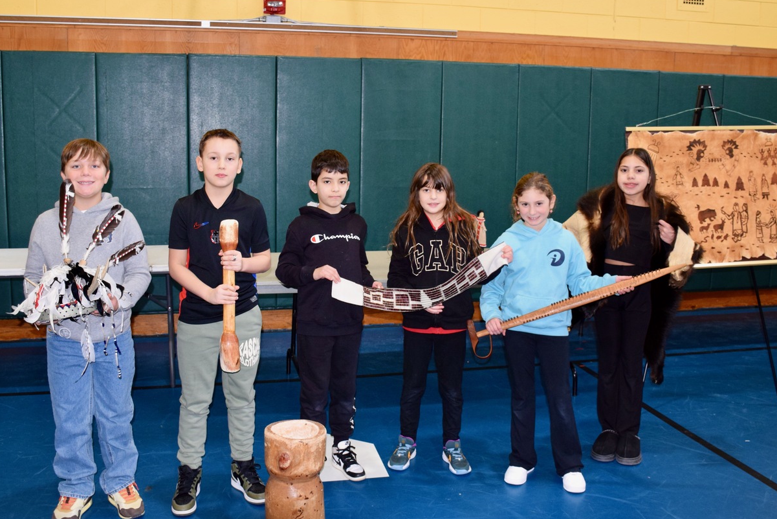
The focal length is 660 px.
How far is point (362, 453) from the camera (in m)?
3.221
